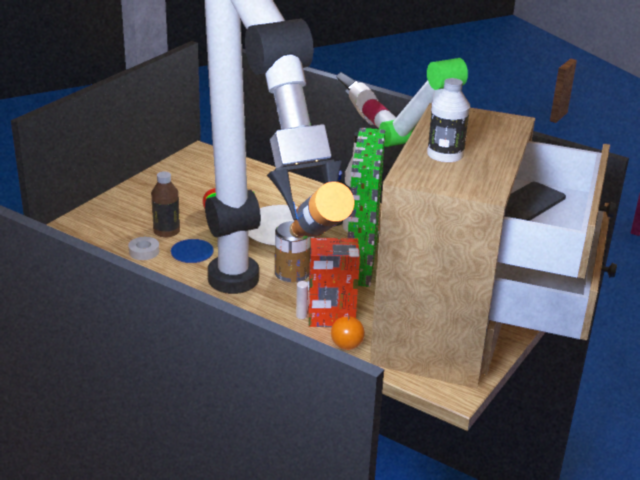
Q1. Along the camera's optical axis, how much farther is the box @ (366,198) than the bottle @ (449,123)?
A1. 0.3 m.

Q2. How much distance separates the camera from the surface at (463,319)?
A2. Depth: 1.8 m.

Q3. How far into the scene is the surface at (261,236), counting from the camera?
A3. Around 2.2 m.

